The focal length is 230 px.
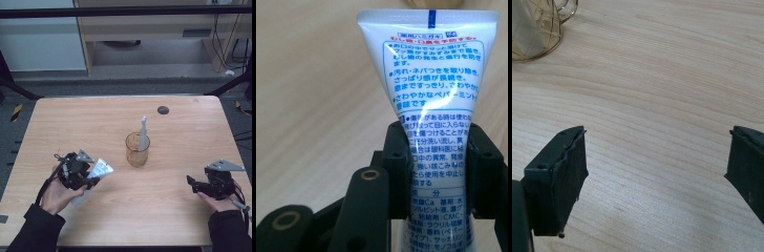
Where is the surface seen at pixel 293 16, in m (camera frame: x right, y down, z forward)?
(-0.076, -0.096, 0.208)

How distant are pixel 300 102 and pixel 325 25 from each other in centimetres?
7.2

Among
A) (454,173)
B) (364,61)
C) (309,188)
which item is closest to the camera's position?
(454,173)

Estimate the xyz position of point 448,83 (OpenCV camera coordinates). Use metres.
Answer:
(0.026, -0.017, 0.086)

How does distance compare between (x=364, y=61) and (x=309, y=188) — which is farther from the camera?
(x=364, y=61)

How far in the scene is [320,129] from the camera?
0.591 ft

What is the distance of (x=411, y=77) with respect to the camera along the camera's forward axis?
0.089 m

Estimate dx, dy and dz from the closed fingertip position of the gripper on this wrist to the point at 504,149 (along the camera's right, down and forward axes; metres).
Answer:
(0.070, 0.010, 0.051)

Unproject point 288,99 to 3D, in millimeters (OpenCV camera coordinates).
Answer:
(-72, -21, 189)

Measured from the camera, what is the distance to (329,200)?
16.7 cm

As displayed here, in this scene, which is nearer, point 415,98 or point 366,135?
point 415,98

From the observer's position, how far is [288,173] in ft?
0.572

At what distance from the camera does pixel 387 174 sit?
7.2cm

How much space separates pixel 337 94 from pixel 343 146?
4.3cm

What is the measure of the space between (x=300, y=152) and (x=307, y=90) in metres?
0.049

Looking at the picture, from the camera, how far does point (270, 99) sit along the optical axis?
7.49 inches

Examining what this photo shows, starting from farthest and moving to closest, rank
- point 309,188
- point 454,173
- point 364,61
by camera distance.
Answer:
point 364,61 > point 309,188 > point 454,173

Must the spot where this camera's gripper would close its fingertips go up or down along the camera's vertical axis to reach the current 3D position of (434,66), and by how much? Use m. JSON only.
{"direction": "up", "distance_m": 0.031}

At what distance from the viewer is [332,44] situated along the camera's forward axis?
198 millimetres

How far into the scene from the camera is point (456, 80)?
3.39 inches

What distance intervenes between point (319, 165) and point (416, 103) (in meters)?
0.111

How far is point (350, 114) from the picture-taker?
7.13 inches

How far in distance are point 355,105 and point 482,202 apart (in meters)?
0.128

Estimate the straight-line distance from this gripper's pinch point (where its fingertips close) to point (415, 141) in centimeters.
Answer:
2.8

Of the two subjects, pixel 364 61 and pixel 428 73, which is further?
pixel 364 61

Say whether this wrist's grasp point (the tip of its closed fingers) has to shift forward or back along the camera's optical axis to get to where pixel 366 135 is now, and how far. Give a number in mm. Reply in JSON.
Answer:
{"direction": "forward", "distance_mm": 64}

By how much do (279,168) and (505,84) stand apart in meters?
0.186
